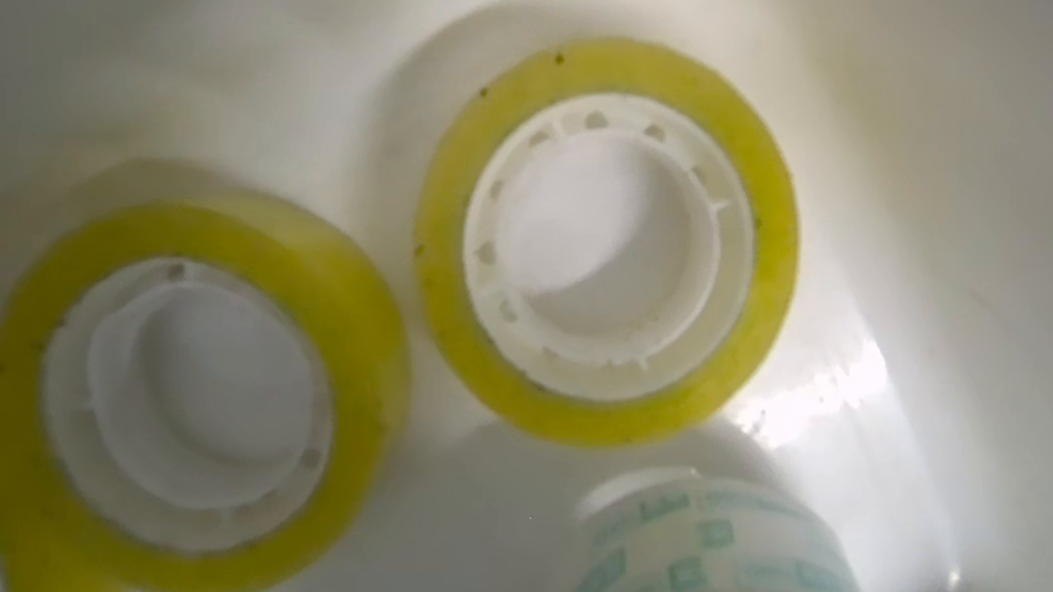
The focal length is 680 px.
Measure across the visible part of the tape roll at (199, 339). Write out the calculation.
True size ≈ 4.8 cm
Edge pixels: (151, 204), (277, 580)
Apparent size = √((277 − 151)² + (580 − 204)²) = 397 px
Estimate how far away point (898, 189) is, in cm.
10.1
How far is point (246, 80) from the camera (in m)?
0.093
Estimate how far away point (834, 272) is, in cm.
10.3
